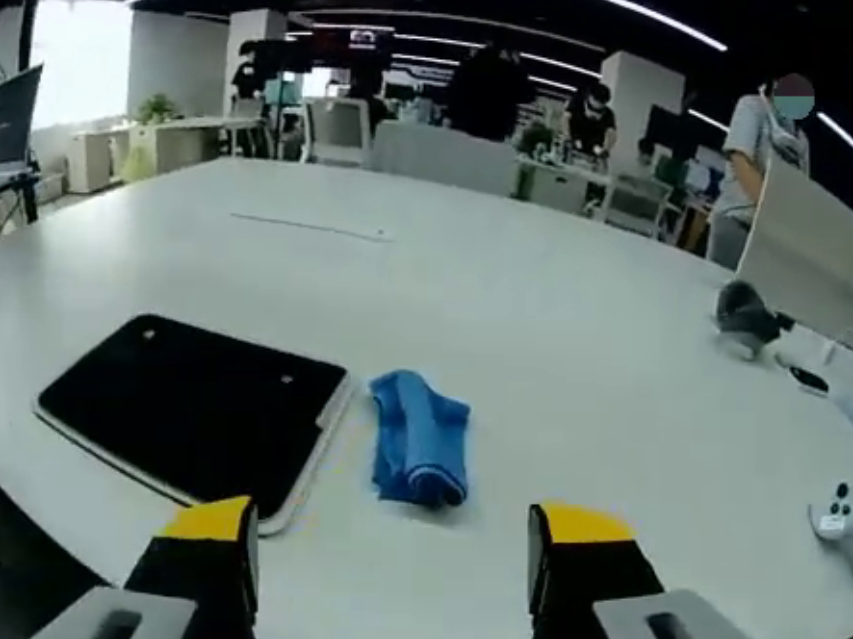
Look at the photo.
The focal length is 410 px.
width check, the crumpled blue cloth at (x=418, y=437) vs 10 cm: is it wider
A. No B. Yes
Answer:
A.
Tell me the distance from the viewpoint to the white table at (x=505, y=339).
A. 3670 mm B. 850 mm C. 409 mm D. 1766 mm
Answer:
C.
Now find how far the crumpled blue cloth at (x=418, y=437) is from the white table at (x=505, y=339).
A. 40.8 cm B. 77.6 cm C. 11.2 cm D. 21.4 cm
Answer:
D.
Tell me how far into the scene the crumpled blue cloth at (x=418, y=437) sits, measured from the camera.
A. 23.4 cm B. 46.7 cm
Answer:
A.
